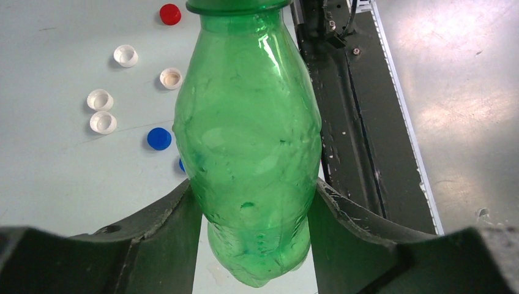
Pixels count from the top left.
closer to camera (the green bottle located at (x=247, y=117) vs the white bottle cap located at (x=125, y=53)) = green bottle
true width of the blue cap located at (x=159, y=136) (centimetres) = 3.2
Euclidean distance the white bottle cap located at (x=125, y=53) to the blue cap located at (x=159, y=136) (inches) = 5.8
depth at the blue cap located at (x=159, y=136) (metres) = 0.359
